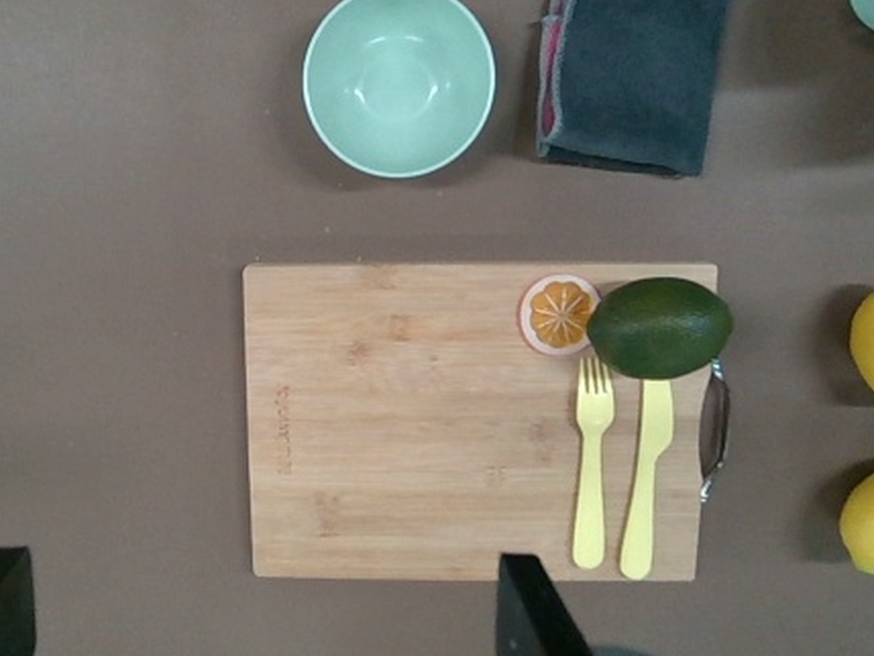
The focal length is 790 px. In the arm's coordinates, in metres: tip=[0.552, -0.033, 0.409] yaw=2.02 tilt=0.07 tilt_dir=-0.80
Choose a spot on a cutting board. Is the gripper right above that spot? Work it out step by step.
Cutting board: at (412, 434)
Going straight down, the gripper lands at: (342, 290)
Error right in the picture ≈ 0.050 m
Error up in the picture ≈ -0.106 m
Picture right, in the arm's axes = (cos(yaw), sin(yaw)) = (cos(2.02), sin(2.02)) = (-0.434, 0.901)
Picture up, in the arm's axes = (-sin(yaw), cos(yaw)) = (-0.901, -0.434)
Move = error right × picture right + error up × picture up = 0.050 × (-0.434, 0.901) + (-0.106) × (-0.901, -0.434) = (0.074, 0.091) m
Target = tip + move = (0.552, -0.033) + (0.074, 0.091) = (0.626, 0.058) m
Distance to move = √(0.074² + 0.091²) = 0.117 m
Lined up (within 0.02 m)? 0.117 ≥ 0.02, so no
